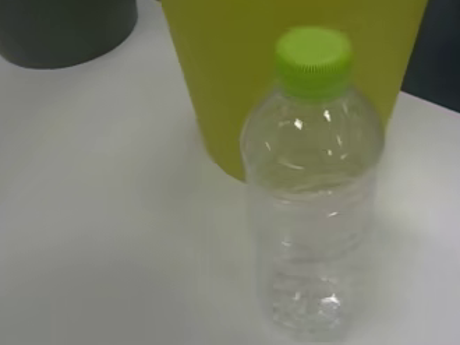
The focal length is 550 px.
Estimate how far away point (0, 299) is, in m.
0.390
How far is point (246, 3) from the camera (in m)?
0.286
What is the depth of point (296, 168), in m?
0.229
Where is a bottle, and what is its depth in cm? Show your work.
Location: (310, 162)
Endpoints: (245, 173), (372, 193)
Size in pixels = √((372 - 245)² + (193 - 173)²) = 129 px
Real size ≈ 5.8 cm
Depth = focal length × real size / size in pixels = 550 × 5.8 / 129 = 24.7 cm
